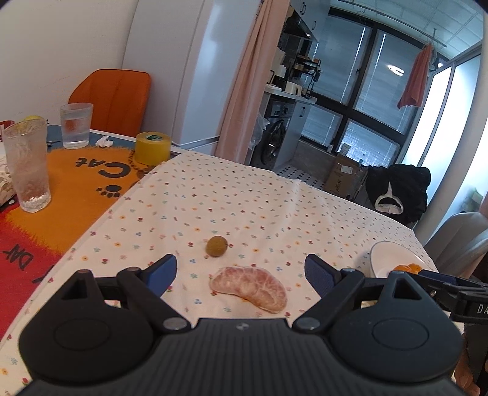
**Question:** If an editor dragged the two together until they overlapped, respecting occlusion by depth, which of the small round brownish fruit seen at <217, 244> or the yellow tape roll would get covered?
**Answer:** the yellow tape roll

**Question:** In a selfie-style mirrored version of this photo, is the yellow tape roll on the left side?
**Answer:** no

